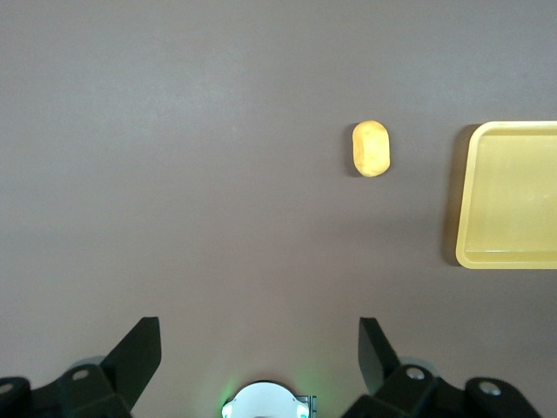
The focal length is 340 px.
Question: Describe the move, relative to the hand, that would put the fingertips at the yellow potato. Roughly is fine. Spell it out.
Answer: Right: one hundred fifty millimetres, up: one hundred fifty-one millimetres, forward: three hundred eighty-one millimetres.

